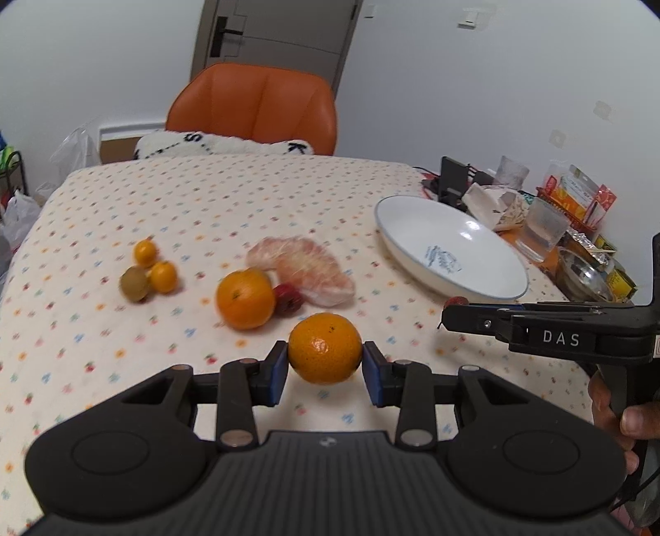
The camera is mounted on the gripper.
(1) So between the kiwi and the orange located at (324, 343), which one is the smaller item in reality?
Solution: kiwi
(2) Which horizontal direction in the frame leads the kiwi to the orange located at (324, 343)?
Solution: right
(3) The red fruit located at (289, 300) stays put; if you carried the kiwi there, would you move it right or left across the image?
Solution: right
